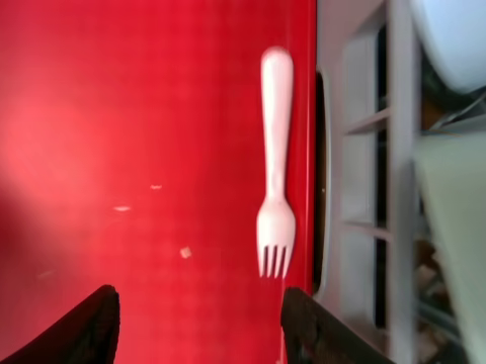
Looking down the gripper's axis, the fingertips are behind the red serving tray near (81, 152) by 15.7 cm.
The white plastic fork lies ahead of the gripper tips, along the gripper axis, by 14.2 cm.
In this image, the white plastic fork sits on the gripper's right.
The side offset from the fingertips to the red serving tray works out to 8.8 cm to the left.
